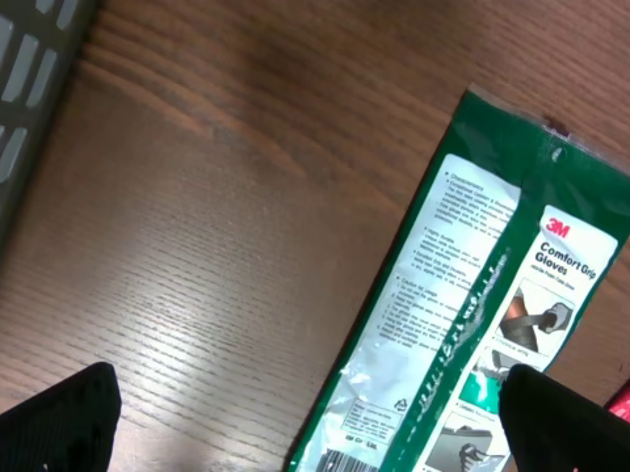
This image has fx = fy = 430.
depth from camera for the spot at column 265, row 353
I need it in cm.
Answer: Approximately 26.0 centimeters.
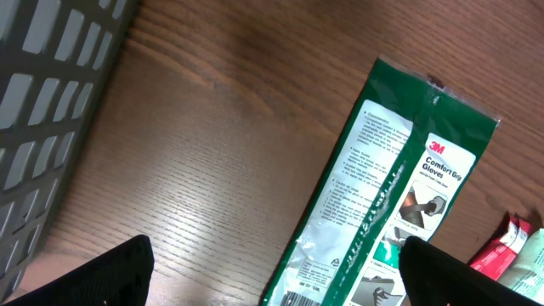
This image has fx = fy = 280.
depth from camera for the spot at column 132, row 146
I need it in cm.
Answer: Approximately 23.9 centimeters.
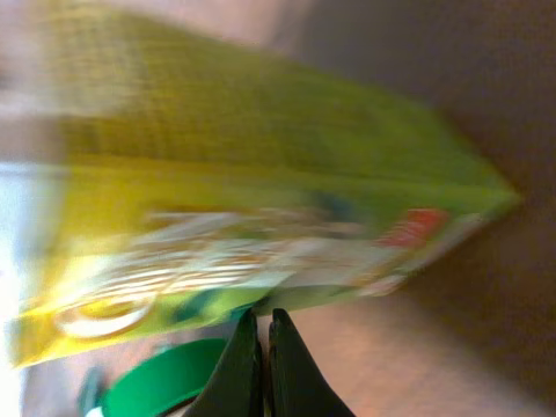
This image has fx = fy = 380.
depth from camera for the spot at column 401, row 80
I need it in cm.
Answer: Approximately 13.1 centimeters.
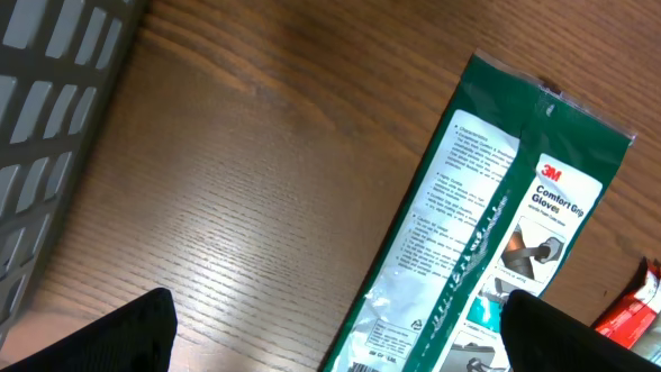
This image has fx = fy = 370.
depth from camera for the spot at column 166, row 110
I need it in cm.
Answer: Approximately 23.6 centimeters.
